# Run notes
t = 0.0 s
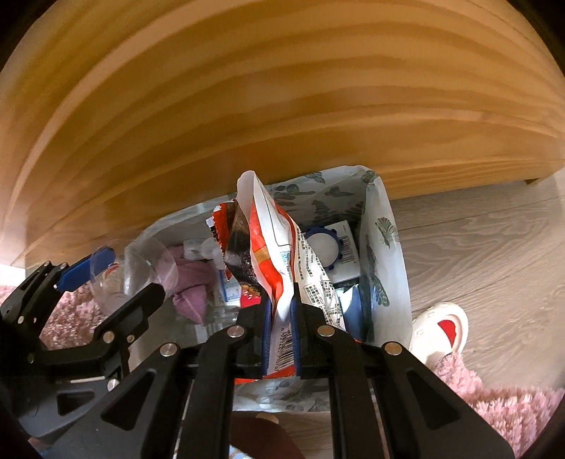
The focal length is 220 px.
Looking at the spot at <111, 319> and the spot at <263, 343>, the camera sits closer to the spot at <263, 343>.
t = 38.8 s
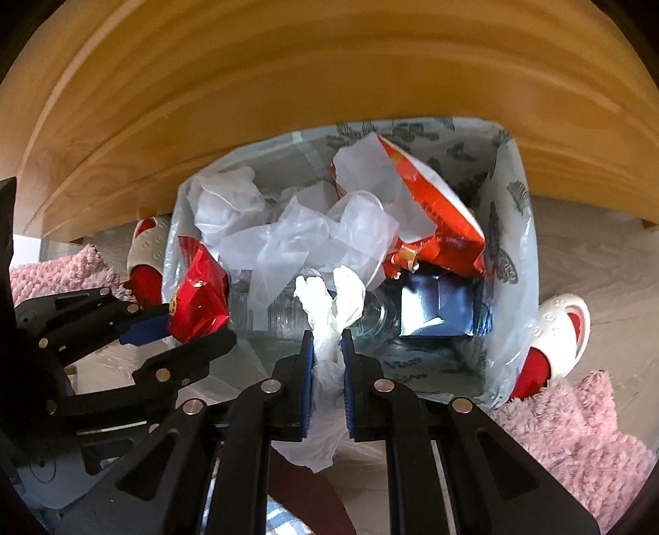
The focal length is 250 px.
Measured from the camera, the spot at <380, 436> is 0.066 meters away.
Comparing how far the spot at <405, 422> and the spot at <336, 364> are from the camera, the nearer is the spot at <405, 422>.
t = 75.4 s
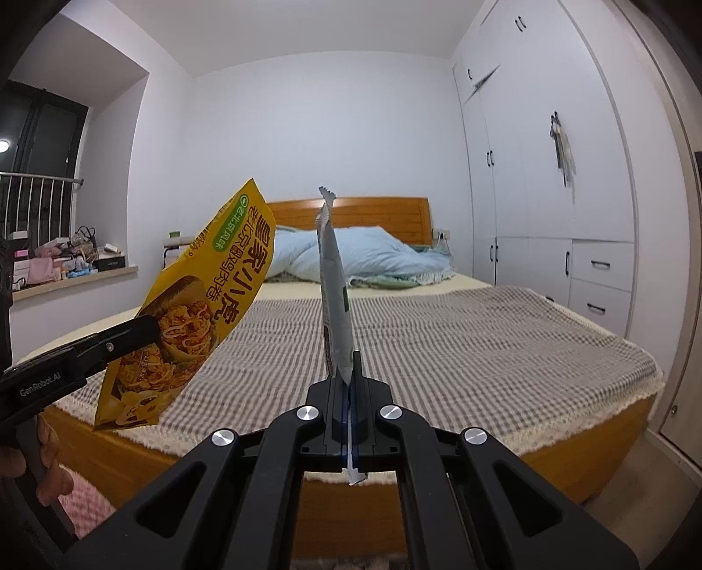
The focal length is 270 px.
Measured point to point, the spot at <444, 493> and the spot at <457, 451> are 0.022 meters apart.
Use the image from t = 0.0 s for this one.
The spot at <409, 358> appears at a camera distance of 0.055 meters.
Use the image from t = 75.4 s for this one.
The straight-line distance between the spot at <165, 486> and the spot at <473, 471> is 0.081 meters.
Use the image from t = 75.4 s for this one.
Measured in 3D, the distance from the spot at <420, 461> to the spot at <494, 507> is 0.025 meters.
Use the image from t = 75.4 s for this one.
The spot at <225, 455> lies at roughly 0.061 meters from the camera.
